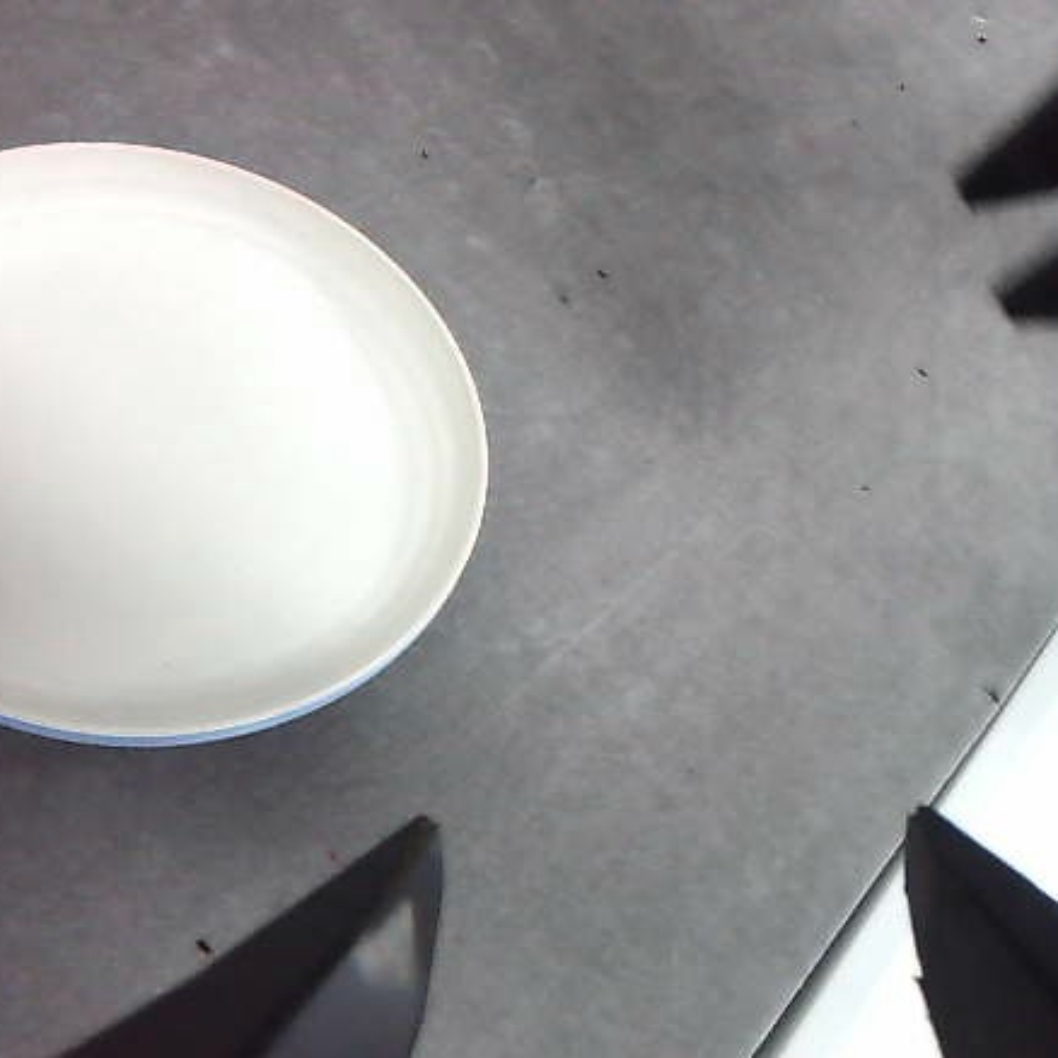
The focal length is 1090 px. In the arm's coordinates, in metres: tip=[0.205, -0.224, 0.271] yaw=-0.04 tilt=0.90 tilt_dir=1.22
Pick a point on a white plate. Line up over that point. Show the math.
White plate: at (189, 448)
Going straight down, the gripper lands at: (387, 1044)
Offset right in the picture ≈ -0.083 m
Offset up in the picture ≈ 0.158 m
Picture right, in the arm's axes = (cos(yaw), sin(yaw)) = (cos(-0.04), sin(-0.04)) = (0.999, -0.040)
Picture up, in the arm's axes = (-sin(yaw), cos(yaw)) = (0.040, 0.999)
Move = offset right * picture right + offset up * picture up = -0.083 * (0.999, -0.040) + 0.158 * (0.040, 0.999) = (-0.077, 0.161) m
Goal = tip + move = (0.205, -0.224) + (-0.077, 0.161) = (0.128, -0.063) m
Length of the move = sqrt((-0.077)^2 + 0.161^2) = 0.178 m
Already lined up (within 0.02 m)? 0.178 >= 0.02, so no
